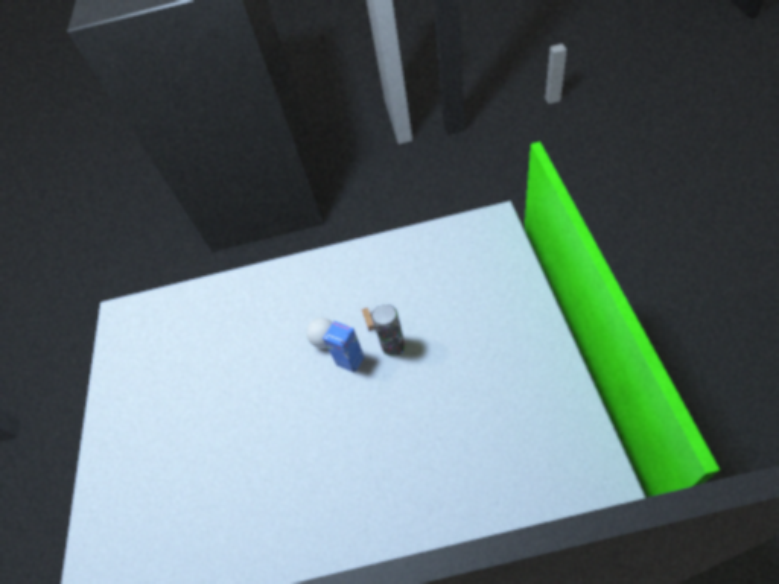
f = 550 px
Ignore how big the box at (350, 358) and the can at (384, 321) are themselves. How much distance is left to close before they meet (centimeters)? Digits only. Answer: 3.9
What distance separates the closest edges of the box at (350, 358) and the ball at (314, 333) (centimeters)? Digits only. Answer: 2.2
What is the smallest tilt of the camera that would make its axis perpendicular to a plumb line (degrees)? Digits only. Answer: 54
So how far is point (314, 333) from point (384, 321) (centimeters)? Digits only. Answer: 18.0
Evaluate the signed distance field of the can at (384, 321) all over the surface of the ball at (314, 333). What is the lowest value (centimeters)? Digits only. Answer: 9.6
